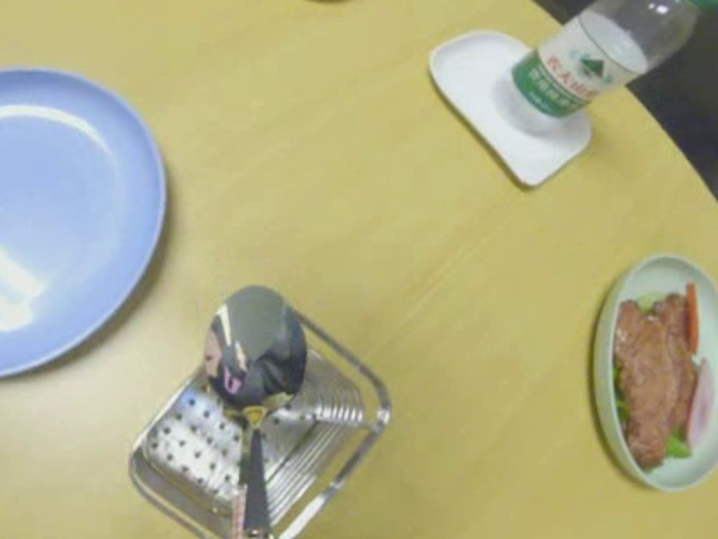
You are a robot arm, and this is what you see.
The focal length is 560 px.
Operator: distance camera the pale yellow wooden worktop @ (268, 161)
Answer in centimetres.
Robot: 36.0 centimetres
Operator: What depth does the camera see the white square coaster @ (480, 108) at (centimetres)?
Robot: 41.9 centimetres
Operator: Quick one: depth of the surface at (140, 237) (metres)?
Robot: 0.297 metres
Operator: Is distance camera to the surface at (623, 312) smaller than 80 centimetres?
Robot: yes
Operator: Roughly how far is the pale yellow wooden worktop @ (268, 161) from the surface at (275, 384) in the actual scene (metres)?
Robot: 0.213 metres
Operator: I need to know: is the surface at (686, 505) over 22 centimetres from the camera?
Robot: yes
